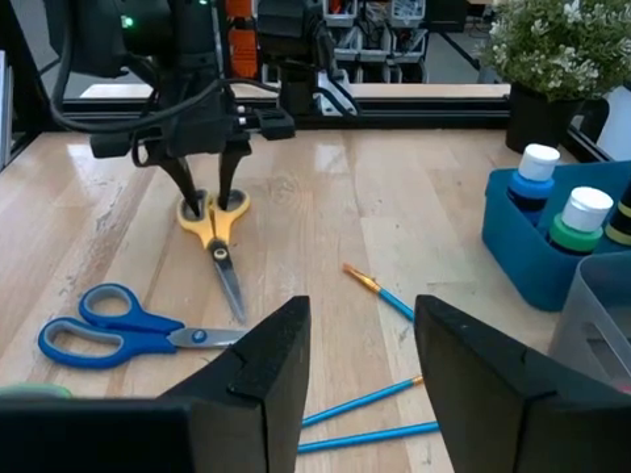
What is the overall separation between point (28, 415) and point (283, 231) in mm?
391

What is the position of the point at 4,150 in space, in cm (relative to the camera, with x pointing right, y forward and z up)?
(-37.8, 52.0, 10.5)

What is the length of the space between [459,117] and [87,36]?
0.49m

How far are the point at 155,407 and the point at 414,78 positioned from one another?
2.33 meters

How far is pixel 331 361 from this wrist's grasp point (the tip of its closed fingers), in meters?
0.21

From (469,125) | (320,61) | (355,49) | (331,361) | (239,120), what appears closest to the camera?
(331,361)

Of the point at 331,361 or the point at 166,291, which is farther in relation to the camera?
the point at 166,291

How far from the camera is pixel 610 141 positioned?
5.622 feet

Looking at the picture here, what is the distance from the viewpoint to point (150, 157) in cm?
38.2

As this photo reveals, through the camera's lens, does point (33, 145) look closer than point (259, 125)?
No

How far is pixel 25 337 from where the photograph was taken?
322mm

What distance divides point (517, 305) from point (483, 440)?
12.37 inches

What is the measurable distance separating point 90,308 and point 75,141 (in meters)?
0.33

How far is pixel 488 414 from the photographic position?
2.68 inches

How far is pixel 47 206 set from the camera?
0.46m

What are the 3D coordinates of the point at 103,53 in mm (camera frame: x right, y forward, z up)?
(-140, 282, 121)

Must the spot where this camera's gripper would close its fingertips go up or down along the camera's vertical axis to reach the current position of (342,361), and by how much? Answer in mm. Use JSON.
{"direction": "down", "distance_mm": 71}

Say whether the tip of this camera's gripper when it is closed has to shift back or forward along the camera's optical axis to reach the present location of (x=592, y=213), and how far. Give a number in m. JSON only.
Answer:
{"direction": "forward", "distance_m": 0.182}

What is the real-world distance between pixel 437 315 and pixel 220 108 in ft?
0.96

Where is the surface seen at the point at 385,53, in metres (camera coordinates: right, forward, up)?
(0.340, 2.059, 0.887)

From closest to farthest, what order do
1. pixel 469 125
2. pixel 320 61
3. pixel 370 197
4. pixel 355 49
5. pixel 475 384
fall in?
pixel 475 384 < pixel 370 197 < pixel 320 61 < pixel 469 125 < pixel 355 49

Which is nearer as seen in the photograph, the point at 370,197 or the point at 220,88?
the point at 220,88

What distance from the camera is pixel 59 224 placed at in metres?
0.43

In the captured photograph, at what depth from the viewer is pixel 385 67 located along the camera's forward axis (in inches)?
82.85

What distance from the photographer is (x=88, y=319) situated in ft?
1.06

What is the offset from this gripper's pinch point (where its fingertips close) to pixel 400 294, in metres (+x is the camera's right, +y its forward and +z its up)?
(0.060, 0.252, -0.030)

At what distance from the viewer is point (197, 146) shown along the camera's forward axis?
0.34 metres
